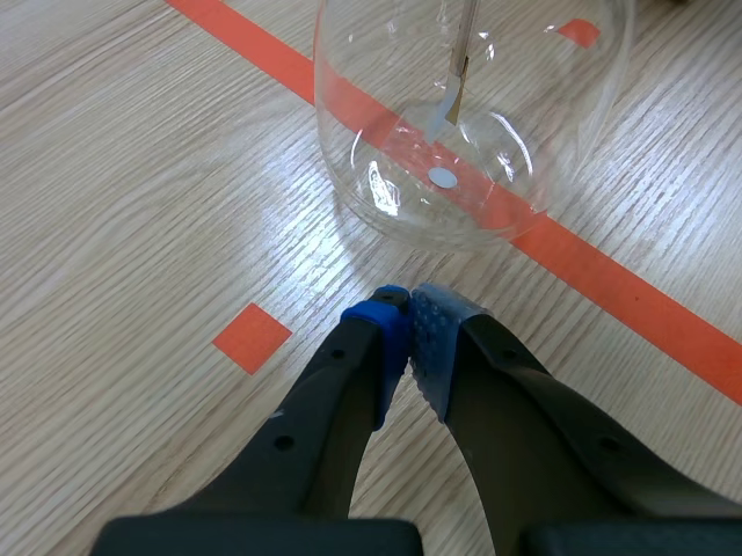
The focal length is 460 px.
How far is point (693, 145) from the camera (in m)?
0.190
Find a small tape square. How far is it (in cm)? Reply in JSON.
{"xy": [253, 336], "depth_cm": 15.8}
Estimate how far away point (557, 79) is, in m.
0.207
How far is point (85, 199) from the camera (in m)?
0.184
